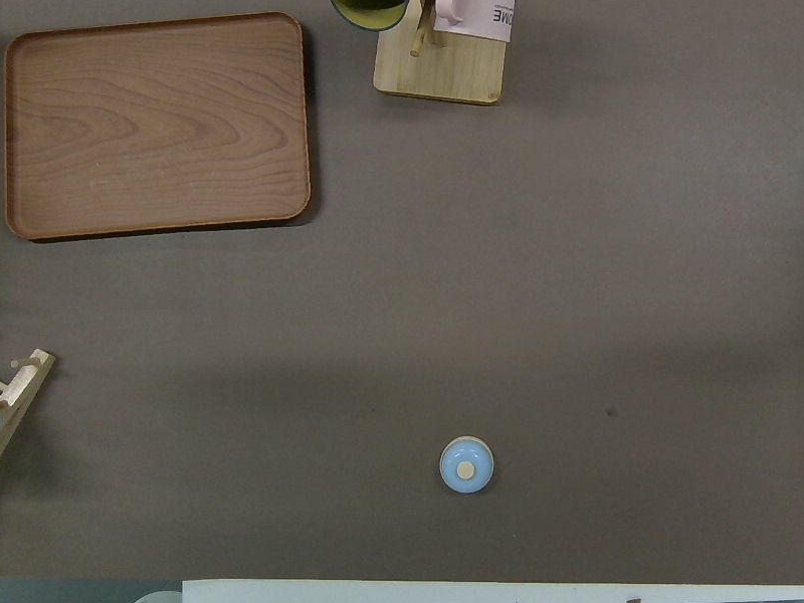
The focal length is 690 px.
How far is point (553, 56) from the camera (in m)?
0.876
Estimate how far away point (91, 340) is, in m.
0.839
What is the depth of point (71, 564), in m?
0.812
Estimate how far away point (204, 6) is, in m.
0.878
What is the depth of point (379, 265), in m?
0.848
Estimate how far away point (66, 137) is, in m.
0.857
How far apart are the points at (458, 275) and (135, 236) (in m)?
0.401
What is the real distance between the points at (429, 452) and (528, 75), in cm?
48.5
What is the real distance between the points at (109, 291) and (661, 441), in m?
0.699
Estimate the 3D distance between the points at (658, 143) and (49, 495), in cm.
85.2
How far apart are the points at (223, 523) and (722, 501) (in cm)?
59.5
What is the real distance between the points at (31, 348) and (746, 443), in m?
0.874
